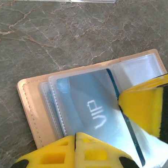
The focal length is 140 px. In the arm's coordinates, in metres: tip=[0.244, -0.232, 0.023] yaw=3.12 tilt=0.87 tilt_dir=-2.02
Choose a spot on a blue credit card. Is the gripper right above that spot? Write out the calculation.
Blue credit card: pixel (88, 106)
Going straight down, the gripper lands at: (69, 140)
Gap right in the picture ~ 0.014 m
Gap up in the picture ~ 0.026 m
Picture right, in the arm's axes = (cos(yaw), sin(yaw)) = (cos(3.12), sin(3.12)) = (-1.000, 0.022)
Picture up, in the arm's axes = (-sin(yaw), cos(yaw)) = (-0.022, -1.000)
Move = gap right * picture right + gap up * picture up = 0.014 * (-1.000, 0.022) + 0.026 * (-0.022, -1.000) = (-0.015, -0.026) m
Goal = tip + move = (0.244, -0.232) + (-0.015, -0.026) = (0.229, -0.258) m
Distance to move = sqrt((-0.015)**2 + (-0.026)**2) = 0.030 m
Lined up (within 0.02 m)? 0.030 >= 0.02, so no
